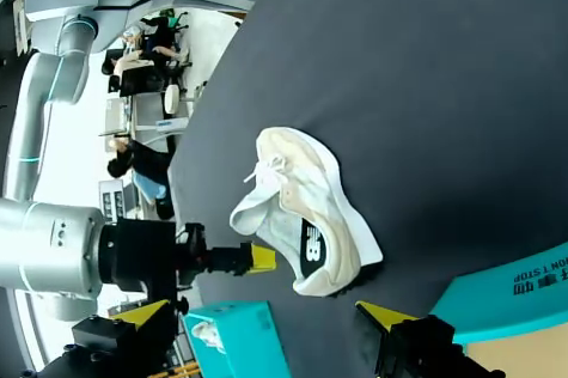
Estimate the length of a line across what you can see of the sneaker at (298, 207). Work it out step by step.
Physical span ≈ 19.9 cm
Edges: (256, 165), (359, 268)
Apparent span = √((359 − 256)² + (268 − 165)²) = 146 px
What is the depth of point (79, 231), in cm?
18.1
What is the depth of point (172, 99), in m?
2.355
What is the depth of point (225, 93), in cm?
62.3
